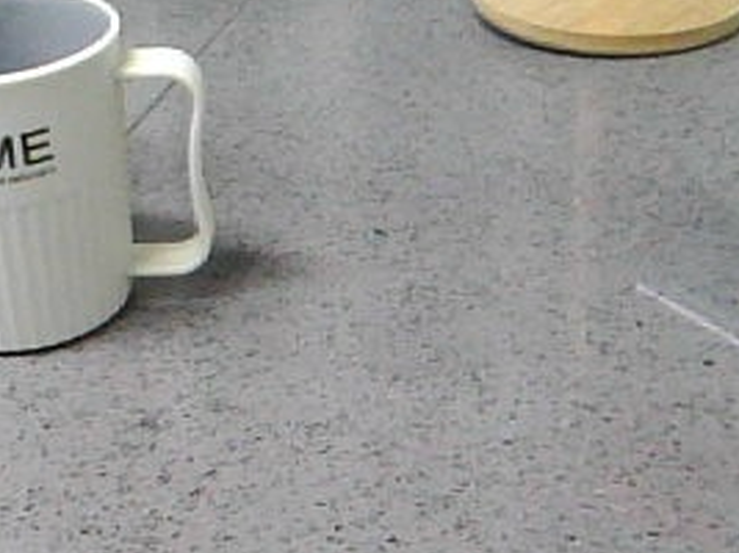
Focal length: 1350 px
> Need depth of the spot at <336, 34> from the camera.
652 mm
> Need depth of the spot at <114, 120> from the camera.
403 mm
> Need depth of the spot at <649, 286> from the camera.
454 mm
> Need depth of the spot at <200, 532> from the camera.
351 mm
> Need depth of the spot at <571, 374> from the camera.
412 mm
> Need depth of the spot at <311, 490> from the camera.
365 mm
